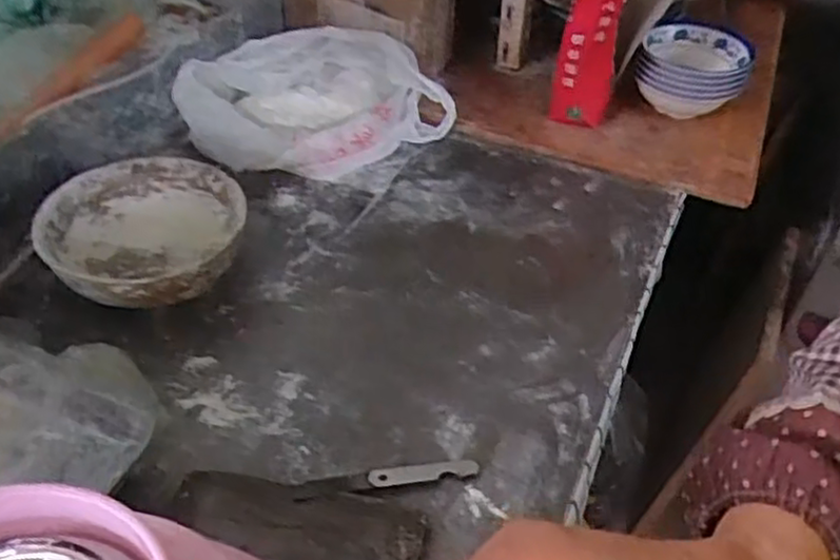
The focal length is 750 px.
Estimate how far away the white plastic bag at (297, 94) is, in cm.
93.2
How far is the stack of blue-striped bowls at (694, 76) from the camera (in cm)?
103.0
